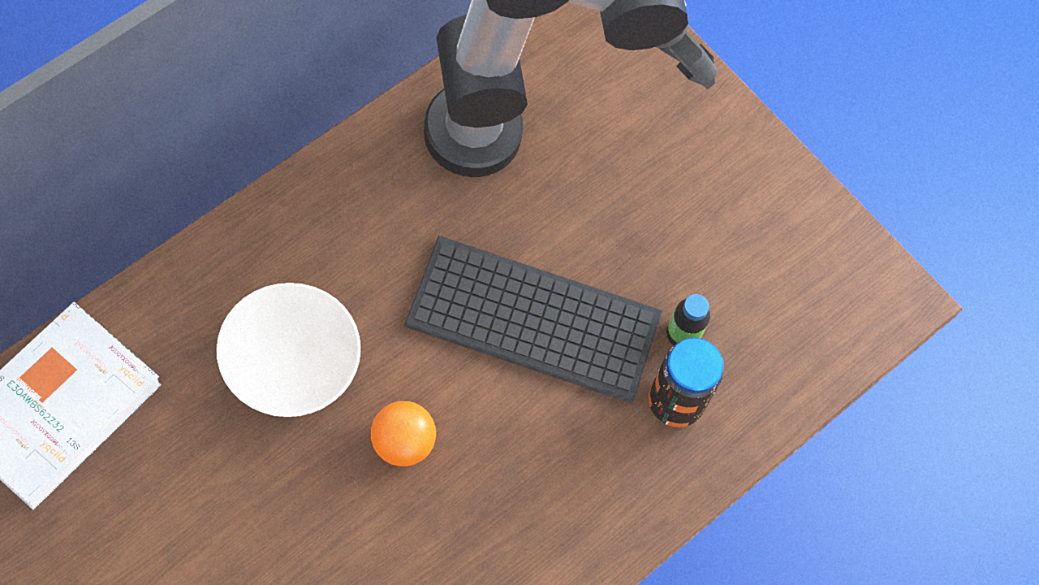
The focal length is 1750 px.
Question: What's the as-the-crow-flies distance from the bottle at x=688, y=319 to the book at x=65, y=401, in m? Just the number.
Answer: 0.76

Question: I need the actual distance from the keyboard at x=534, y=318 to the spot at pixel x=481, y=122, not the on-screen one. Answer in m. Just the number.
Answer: 0.25

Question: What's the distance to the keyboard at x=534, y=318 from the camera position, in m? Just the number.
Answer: 2.20

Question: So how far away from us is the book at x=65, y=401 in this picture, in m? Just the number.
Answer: 2.09

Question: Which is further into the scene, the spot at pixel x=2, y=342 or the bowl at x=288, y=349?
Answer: spot at pixel x=2, y=342

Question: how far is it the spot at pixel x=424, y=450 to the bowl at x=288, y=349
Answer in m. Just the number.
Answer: 0.23

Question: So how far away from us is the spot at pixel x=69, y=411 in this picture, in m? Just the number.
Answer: 2.09

